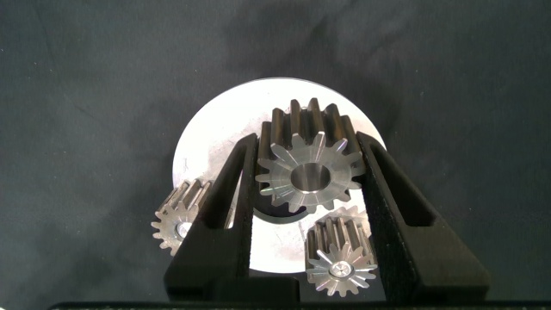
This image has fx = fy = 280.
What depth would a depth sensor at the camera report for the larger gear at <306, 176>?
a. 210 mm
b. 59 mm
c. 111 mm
c. 111 mm
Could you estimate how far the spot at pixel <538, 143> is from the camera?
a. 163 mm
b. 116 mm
a. 163 mm
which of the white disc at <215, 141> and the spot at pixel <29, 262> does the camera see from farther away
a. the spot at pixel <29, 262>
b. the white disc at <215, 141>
a. the spot at pixel <29, 262>
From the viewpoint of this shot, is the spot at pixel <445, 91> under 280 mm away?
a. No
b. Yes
b. Yes
